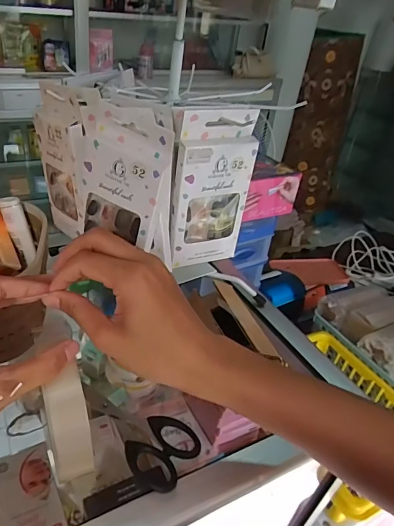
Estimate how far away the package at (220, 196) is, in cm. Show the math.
Edge pixels: (217, 108), (212, 261)
Actual size ≈ 13.6 cm
Apparent size = √((217 - 212)² + (261 - 108)²) = 153 px
Focal length ≈ 400 px
Distance = focal length · actual size / apparent size = 400 · 13.6 / 153 = 35.6 cm
